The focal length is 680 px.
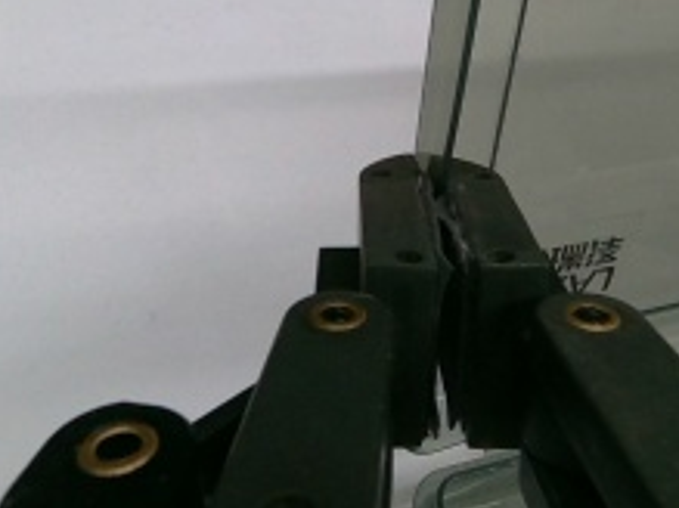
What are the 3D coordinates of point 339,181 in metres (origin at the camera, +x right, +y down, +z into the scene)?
(0.000, -0.023, 0.208)

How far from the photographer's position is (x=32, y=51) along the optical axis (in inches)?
8.43

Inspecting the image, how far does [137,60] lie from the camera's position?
219mm

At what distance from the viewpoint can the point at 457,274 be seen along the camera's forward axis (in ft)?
0.288

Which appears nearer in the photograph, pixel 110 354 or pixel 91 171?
pixel 110 354

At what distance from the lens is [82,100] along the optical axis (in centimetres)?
20.8

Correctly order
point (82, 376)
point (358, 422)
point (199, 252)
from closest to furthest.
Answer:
point (358, 422), point (82, 376), point (199, 252)

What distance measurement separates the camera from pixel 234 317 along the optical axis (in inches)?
7.10

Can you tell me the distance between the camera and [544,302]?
0.074m

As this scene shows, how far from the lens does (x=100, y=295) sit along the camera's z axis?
0.177 metres

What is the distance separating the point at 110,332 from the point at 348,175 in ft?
0.273

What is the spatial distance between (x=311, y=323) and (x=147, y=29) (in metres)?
0.185

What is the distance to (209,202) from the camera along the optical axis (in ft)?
0.646

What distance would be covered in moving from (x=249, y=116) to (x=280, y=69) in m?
0.024

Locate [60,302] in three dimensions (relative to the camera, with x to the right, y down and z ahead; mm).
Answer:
(-70, 12, 175)

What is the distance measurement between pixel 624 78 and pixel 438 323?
5.0cm

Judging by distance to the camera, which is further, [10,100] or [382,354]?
[10,100]

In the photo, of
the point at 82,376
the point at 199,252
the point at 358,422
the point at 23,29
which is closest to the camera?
the point at 358,422

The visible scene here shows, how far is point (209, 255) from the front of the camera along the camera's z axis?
0.617ft

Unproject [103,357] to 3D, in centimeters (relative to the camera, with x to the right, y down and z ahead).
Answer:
(-5.7, 2.5, 17.0)

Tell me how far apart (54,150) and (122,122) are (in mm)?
21
